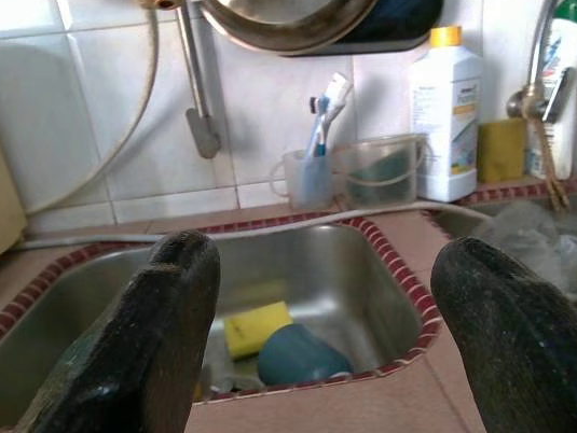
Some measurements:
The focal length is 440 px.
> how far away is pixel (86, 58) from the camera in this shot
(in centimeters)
About 58.5 centimeters.
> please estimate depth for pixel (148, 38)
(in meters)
About 0.581 meters.
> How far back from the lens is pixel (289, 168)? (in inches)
About 23.8 inches.
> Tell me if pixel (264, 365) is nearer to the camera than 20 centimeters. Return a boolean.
False
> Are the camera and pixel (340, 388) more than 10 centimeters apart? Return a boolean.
True
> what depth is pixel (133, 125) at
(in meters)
About 0.586 meters.
